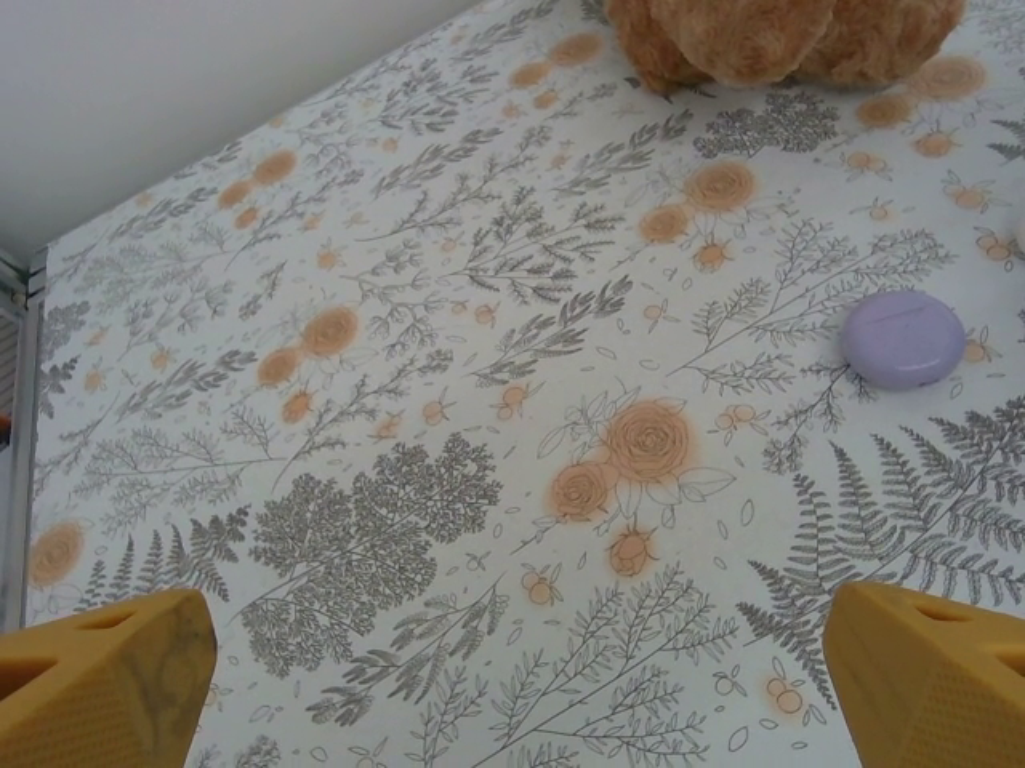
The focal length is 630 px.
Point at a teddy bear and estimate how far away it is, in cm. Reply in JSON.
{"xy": [739, 44], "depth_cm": 31.5}
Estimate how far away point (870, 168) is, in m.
0.356
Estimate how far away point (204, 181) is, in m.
0.551
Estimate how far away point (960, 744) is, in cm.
6.8
